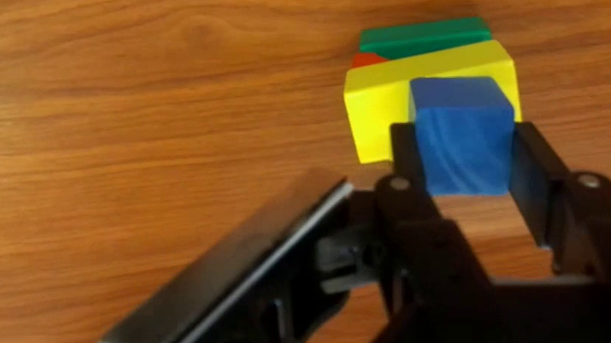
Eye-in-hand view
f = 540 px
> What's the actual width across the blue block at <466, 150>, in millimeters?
around 28 mm
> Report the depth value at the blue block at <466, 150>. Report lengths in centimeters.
around 16 cm
